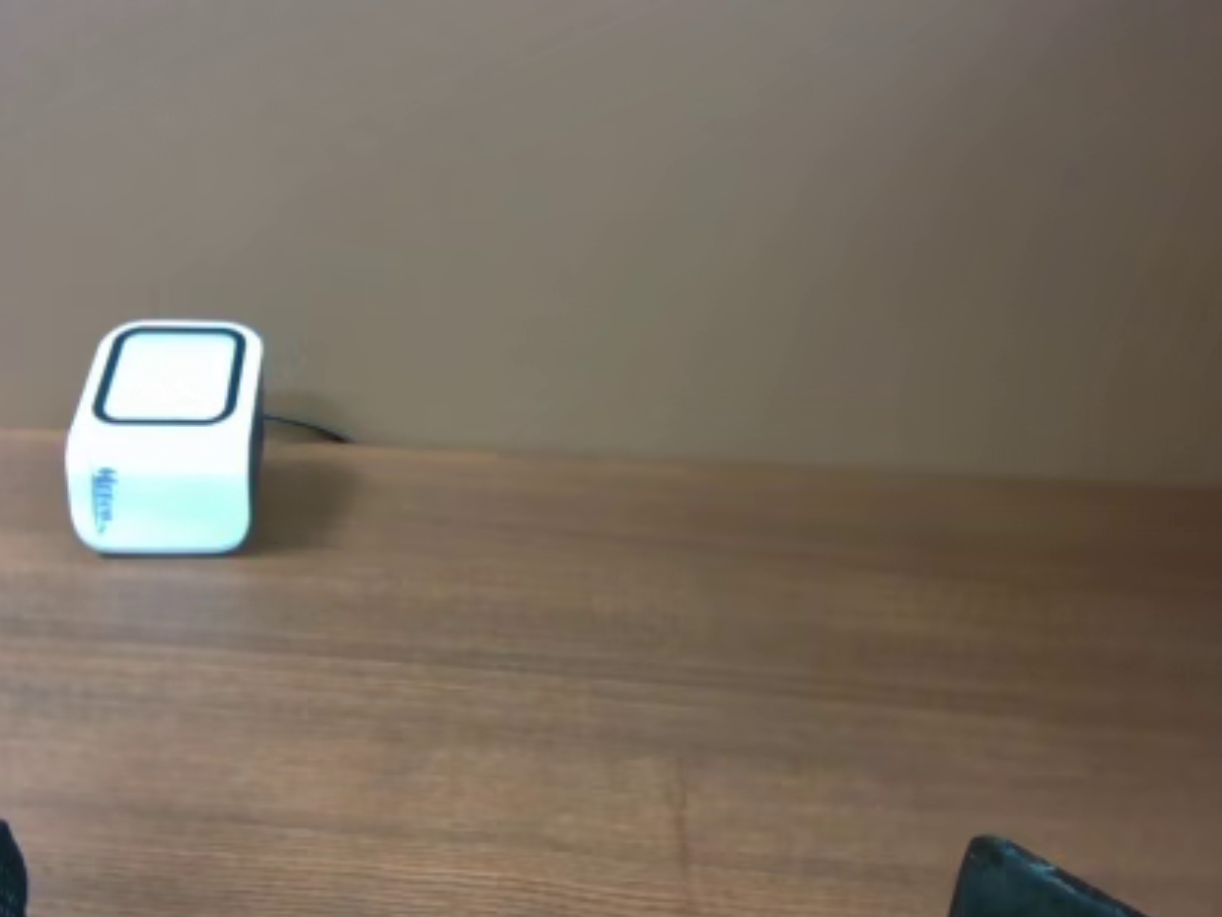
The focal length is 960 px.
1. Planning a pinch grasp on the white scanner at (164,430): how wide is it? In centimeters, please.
9.3 centimeters
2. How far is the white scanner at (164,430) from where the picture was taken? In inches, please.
18.9 inches
